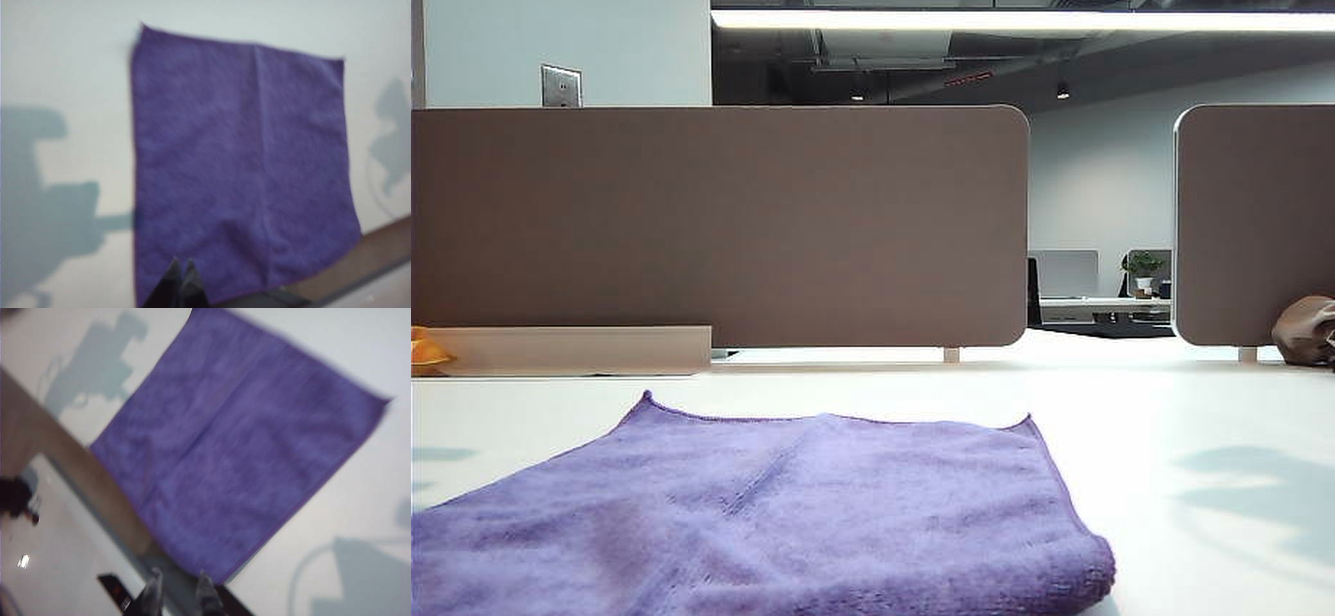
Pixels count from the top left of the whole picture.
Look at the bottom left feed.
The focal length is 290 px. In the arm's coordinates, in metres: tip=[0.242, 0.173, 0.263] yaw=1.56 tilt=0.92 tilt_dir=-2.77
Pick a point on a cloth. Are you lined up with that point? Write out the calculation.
Cloth: at (238, 449)
Spot straight below the gripper: (303, 556)
Gap right in the picture ≈ -0.067 m
Gap up in the picture ≈ 0.121 m
Picture right, in the arm's axes = (cos(yaw), sin(yaw)) = (cos(1.56), sin(1.56)) = (0.011, 1.000)
Picture up, in the arm's axes = (-sin(yaw), cos(yaw)) = (-1.000, 0.011)
Move = gap right × picture right + gap up × picture up = -0.067 × (0.011, 1.000) + 0.121 × (-1.000, 0.011) = (-0.122, -0.066) m
New position = tip + move = (0.242, 0.173) + (-0.122, -0.066) = (0.120, 0.107) m
Distance to move = √((-0.122)² + (-0.066)²) = 0.139 m
Lined up (within 0.02 m)? 0.139 ≥ 0.02, so no
